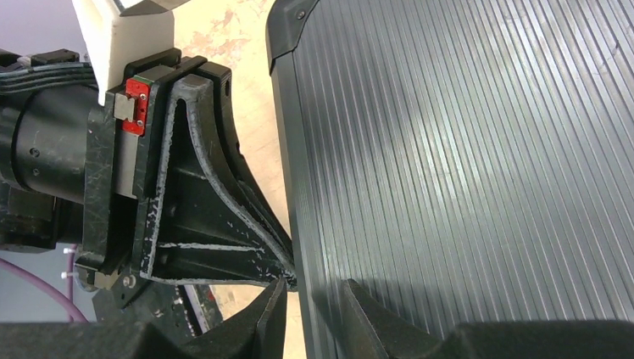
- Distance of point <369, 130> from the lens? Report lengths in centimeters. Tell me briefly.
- In this image, the depth of point <369, 130> is roughly 16.1 cm.
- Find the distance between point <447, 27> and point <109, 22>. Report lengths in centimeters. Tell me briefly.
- distance from point <447, 27> to point <109, 22> is roughly 12.4 cm
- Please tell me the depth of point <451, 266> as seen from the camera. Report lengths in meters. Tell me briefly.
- Point <451, 266> lies at roughly 0.130 m from the camera.
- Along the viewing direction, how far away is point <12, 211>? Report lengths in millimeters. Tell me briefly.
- The camera is separated from point <12, 211> by 305 mm.
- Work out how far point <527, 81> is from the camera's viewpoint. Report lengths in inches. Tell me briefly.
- From where the picture was taken, point <527, 81> is about 5.1 in away.
